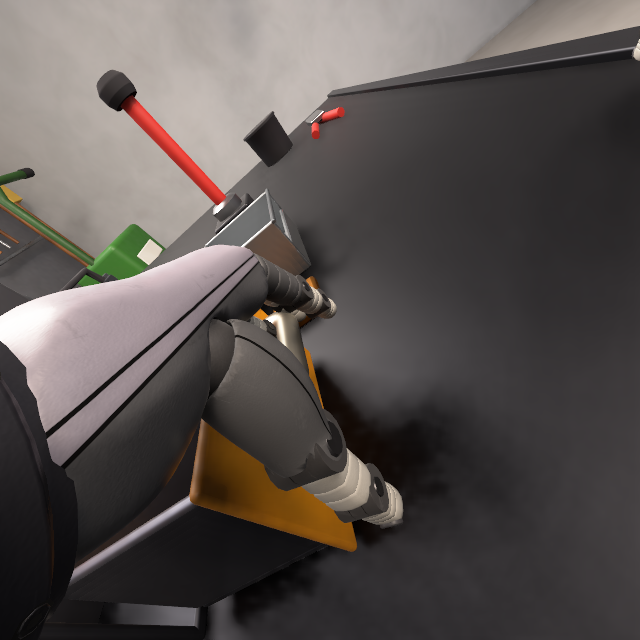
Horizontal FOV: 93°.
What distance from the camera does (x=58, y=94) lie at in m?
2.70

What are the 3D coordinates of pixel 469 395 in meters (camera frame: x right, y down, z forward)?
(0.094, 0.047, 0.188)

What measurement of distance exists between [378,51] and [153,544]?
399.0 cm

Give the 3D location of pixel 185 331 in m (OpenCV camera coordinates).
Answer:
(-0.029, 0.002, 0.064)

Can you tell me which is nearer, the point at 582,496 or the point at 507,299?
the point at 582,496

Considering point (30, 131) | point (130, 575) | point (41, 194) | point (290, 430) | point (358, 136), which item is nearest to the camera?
point (290, 430)

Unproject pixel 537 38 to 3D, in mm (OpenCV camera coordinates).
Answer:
(1763, -2282, 2428)

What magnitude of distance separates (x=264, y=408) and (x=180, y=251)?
136.5 cm

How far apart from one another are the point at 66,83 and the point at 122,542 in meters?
4.00

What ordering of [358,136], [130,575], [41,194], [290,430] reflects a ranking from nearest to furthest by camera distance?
[290,430] → [130,575] → [358,136] → [41,194]

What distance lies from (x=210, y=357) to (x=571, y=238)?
0.26m

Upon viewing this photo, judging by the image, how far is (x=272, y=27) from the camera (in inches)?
106.88

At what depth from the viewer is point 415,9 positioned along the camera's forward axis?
282.8 cm

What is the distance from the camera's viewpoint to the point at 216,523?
13.0 centimetres

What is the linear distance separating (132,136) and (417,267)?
12.327 feet

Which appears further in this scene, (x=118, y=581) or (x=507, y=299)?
(x=507, y=299)

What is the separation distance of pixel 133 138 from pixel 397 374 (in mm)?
3827

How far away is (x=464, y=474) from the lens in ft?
0.54

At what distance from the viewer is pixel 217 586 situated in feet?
0.57

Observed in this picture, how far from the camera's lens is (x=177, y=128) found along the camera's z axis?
3.00 m

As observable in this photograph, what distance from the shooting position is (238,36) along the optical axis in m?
2.71

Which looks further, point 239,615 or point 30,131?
point 30,131

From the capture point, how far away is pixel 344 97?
3.718 feet
